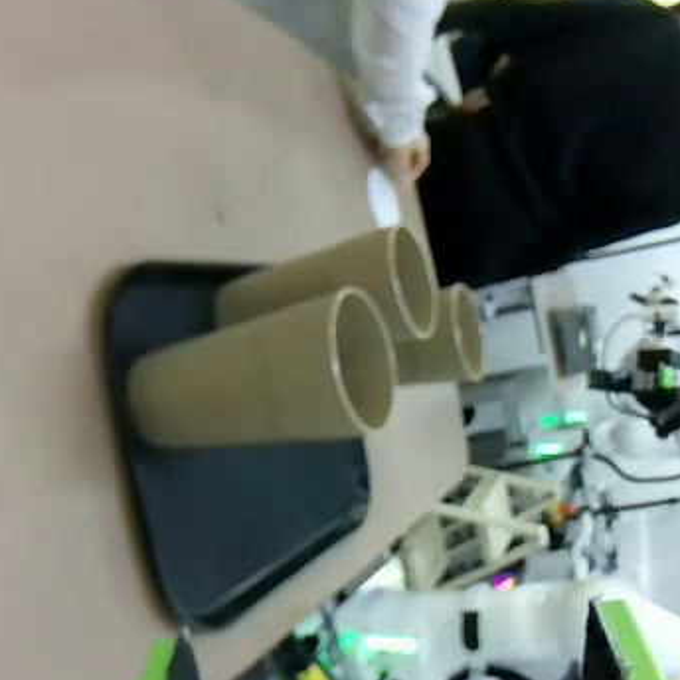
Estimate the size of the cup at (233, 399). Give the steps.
True size ~ 17.3 cm
Endpoints: (138, 430), (393, 349)
Apparent size = sqrt((393 - 138)**2 + (430 - 349)**2) = 268 px
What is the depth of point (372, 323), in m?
0.44
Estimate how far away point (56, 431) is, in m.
0.40
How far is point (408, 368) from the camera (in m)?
0.63
